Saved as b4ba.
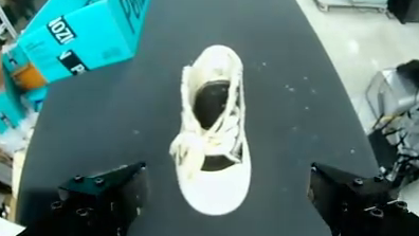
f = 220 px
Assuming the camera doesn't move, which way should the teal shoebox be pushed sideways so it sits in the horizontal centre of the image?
Right

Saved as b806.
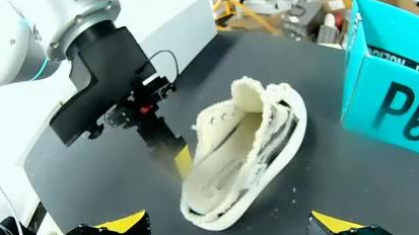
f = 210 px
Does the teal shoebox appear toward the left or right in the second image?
Right

